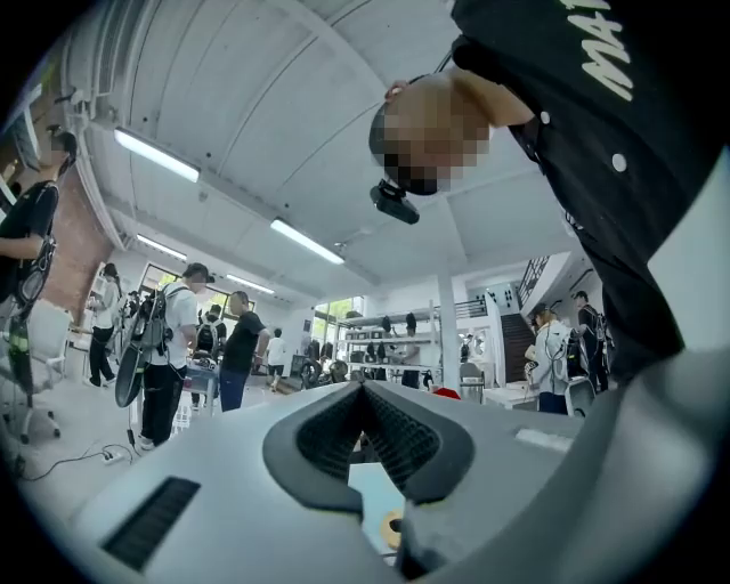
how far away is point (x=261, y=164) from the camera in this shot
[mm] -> Along the camera's viewing axis, point (x=261, y=164) is 1539 millimetres out.
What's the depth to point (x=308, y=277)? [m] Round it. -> The depth of point (x=308, y=277) is 4.27 metres.
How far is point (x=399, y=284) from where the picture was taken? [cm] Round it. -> The estimated depth of point (x=399, y=284) from the camera is 376 centimetres.
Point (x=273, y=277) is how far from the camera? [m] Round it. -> From the lens, point (x=273, y=277) is about 4.06 metres away.
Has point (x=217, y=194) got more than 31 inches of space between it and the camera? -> Yes.
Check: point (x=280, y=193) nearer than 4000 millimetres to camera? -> Yes.
